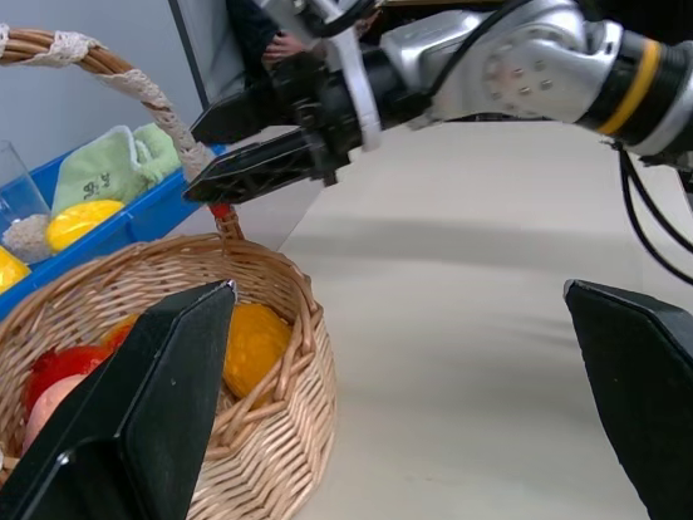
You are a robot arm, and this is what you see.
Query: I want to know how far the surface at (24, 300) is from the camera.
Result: That's 31.4 centimetres.
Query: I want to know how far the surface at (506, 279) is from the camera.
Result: That's 41.2 centimetres.
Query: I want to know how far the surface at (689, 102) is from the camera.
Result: That's 25.0 centimetres.
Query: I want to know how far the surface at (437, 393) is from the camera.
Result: That's 33.2 centimetres.
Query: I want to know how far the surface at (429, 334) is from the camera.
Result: That's 37.7 centimetres.
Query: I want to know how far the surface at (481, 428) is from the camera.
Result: That's 30.5 centimetres.
